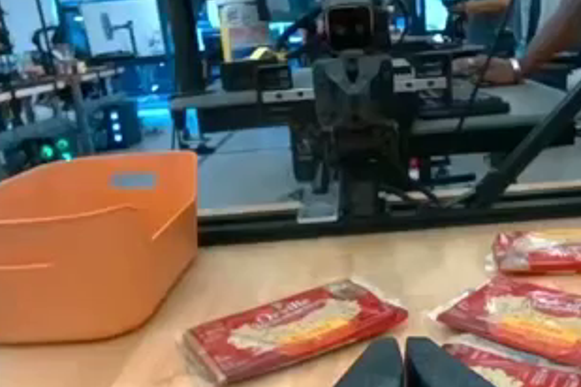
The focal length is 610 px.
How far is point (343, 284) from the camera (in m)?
0.57
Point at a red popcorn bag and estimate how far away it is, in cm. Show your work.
Pixel: (254, 342)
Endpoints: (192, 362), (383, 300)
Apparent size = sqrt((383 - 192)**2 + (362 - 300)**2) = 201 px
Actual size ~ 16.8 cm
Distance = focal length * actual size / apparent size = 610 * 16.8 / 201 = 51.0 cm
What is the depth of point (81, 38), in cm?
491.1
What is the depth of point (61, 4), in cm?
479.0
